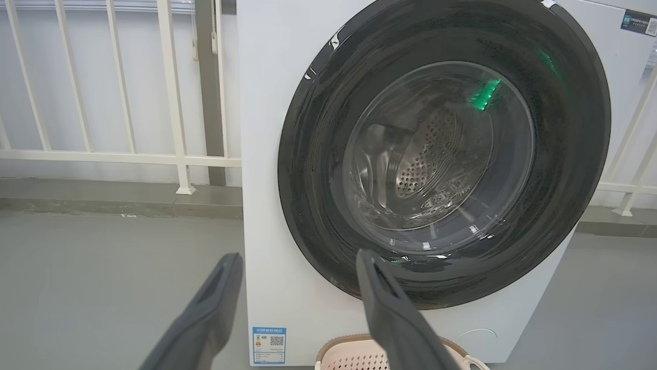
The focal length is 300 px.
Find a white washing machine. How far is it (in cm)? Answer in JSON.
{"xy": [433, 114], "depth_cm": 43.4}
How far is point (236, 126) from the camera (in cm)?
108.4
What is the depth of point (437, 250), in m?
0.509
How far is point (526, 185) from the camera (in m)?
0.444
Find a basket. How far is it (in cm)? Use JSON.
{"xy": [353, 357], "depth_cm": 55.0}
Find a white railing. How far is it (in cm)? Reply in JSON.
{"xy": [179, 159], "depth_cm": 111.7}
